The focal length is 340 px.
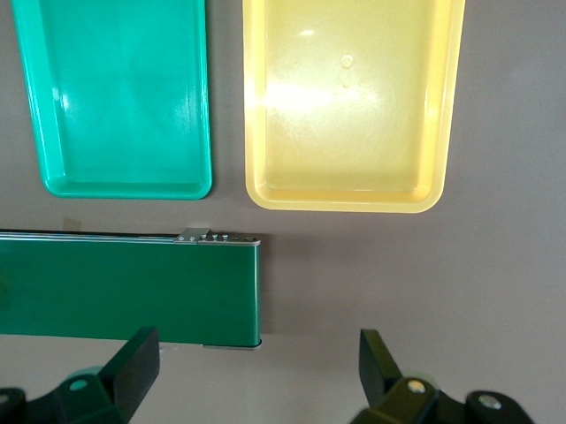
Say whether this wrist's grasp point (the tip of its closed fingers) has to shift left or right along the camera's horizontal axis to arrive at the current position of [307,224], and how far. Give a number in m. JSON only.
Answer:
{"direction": "right", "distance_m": 0.043}

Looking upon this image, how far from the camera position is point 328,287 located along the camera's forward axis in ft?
1.718

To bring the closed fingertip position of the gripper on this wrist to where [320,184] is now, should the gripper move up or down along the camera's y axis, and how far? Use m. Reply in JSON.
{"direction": "up", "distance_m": 0.102}

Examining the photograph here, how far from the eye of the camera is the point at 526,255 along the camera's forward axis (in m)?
0.490

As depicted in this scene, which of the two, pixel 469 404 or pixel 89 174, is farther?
pixel 89 174

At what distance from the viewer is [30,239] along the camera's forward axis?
0.466 m

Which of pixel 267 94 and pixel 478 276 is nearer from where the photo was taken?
pixel 267 94

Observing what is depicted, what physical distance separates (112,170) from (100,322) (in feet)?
0.727

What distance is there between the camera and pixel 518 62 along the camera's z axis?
0.432 m

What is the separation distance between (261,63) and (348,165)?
0.179m

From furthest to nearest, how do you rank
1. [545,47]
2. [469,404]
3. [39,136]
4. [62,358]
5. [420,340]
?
[62,358]
[420,340]
[39,136]
[545,47]
[469,404]

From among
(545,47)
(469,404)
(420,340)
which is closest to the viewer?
(469,404)

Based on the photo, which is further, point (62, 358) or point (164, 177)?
point (62, 358)

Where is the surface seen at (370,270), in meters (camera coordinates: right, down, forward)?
(0.128, 0.086, 0.512)

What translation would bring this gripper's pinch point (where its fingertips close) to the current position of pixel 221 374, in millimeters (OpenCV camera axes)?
(-97, 214, 411)

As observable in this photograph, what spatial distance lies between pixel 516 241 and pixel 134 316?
555 millimetres

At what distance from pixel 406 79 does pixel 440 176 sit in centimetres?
13.5

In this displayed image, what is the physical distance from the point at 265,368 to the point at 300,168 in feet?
1.105

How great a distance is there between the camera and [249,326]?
1.558ft

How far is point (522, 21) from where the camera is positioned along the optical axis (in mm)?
421

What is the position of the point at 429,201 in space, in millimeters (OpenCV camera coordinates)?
(193, -16, 456)

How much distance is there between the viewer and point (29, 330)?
0.498 meters

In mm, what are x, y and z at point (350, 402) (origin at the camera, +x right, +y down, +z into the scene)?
(109, 317, 570)

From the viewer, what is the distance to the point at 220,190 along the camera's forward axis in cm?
50.1

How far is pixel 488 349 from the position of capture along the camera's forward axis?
529mm

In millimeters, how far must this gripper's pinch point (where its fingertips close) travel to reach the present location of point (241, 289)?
305

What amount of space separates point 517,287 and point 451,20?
38.3cm
